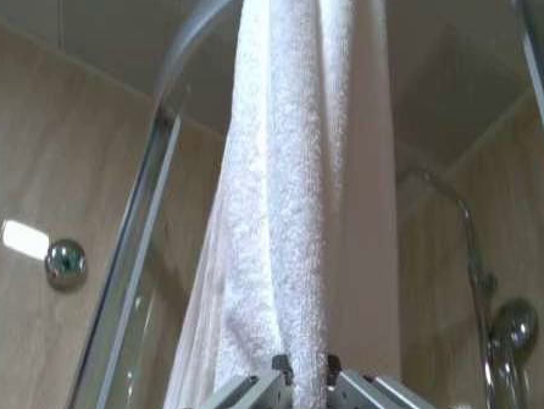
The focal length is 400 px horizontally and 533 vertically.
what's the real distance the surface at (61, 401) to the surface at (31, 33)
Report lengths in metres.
0.777
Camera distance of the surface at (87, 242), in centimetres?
98.3
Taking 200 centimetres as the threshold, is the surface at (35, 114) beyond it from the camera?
no
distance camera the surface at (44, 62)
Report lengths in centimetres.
115.3
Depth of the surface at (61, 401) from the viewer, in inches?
32.6
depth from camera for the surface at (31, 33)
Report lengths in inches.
45.7
